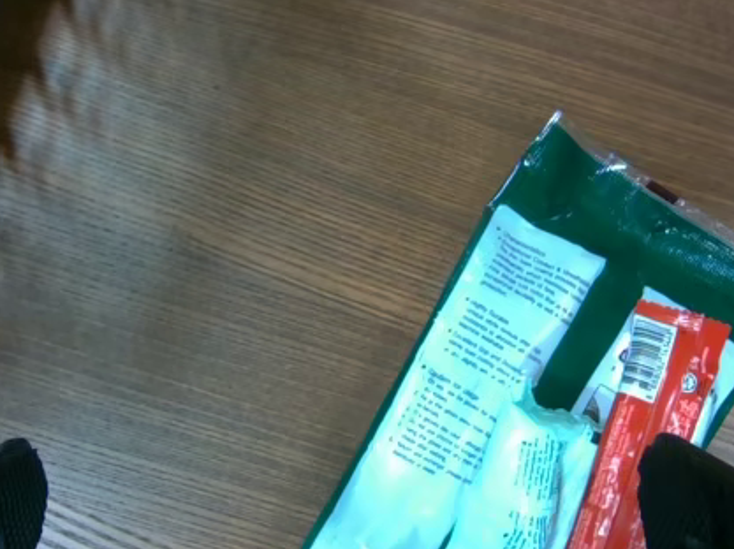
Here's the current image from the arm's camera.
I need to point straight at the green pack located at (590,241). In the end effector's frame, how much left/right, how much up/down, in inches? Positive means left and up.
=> -4.3, -1.1
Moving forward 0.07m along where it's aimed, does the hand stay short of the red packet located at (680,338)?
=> yes
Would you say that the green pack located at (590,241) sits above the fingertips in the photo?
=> yes
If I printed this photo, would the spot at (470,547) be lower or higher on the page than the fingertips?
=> lower
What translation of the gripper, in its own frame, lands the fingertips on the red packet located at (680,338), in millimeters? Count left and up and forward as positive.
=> -131, -48, 114
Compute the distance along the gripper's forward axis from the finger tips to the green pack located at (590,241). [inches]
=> 6.3
